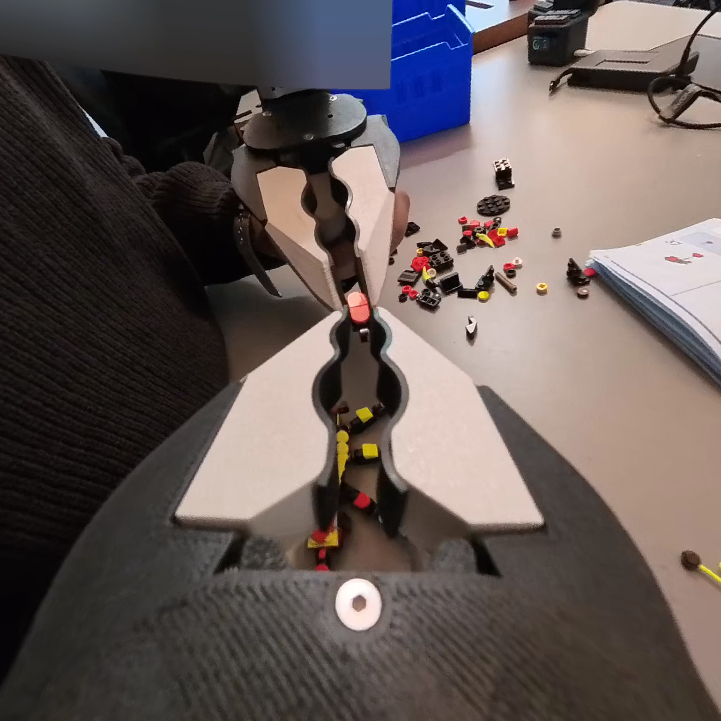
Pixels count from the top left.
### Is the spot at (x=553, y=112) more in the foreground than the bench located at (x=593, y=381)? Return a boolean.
false

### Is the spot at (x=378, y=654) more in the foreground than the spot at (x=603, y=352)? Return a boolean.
true

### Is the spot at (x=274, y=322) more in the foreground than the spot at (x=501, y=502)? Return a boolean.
false

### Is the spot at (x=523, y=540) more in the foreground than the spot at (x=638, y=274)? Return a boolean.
true

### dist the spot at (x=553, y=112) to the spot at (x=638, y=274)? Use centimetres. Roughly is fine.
about 33 centimeters

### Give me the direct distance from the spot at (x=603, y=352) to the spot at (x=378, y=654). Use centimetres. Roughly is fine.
about 25 centimeters

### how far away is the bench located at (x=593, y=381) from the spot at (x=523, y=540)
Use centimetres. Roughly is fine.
about 21 centimeters

